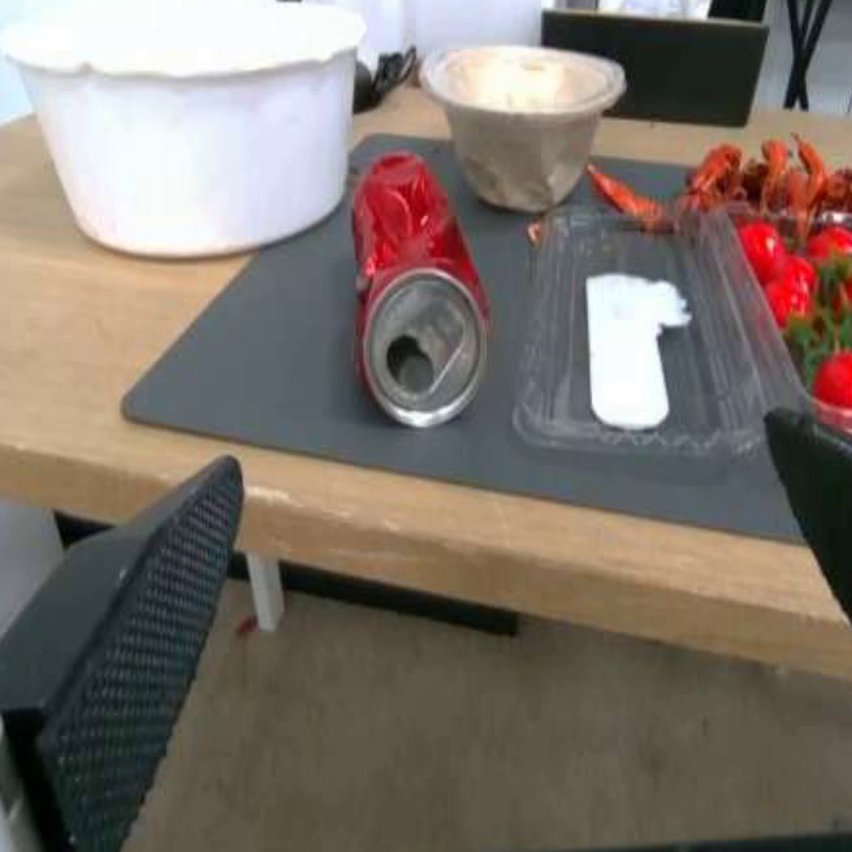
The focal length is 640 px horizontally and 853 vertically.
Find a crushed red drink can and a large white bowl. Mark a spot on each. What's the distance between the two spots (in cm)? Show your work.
Crushed red drink can: pixel (419, 286), depth ≈ 26.1 cm
Large white bowl: pixel (198, 134), depth ≈ 36.0 cm
Offset in the image plane ≈ 15.1 cm
Depth offset = 36.0 − 26.1 = 9.9 cm
Straight-line distance = √(offset in the image plane² + depth offset²) = √(15.1² + 9.9²) = 18.1 cm
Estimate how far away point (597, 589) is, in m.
0.23
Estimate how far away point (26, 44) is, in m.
0.40
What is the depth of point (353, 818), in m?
0.94
